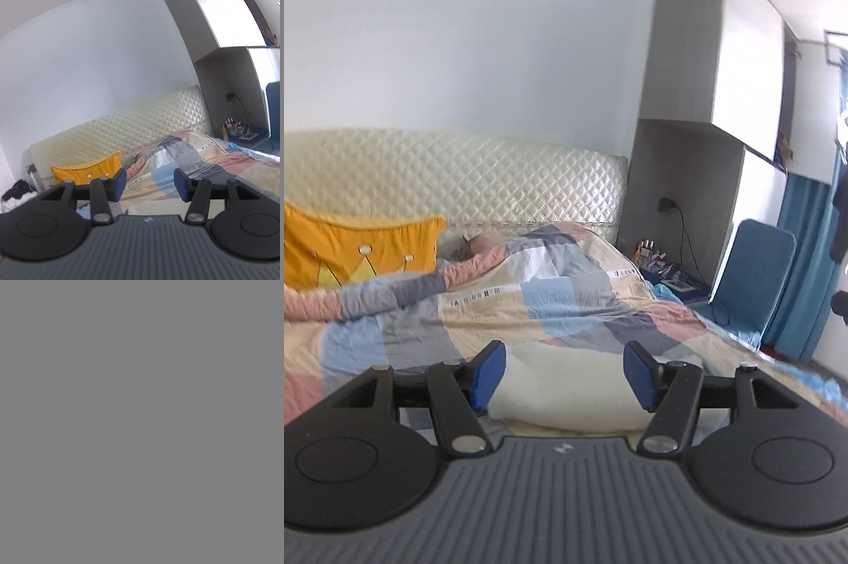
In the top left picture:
1. For this image, determine the depth of pixel (268, 178).
about 51cm
2. For this image, determine the depth of the garment at pixel (153, 207).
about 60cm
3. For this image, determine the depth of pixel (251, 21).
about 99cm
4. For this image, determine the depth of pixel (176, 94).
about 145cm
5. For this image, determine the depth of pixel (26, 161).
about 145cm
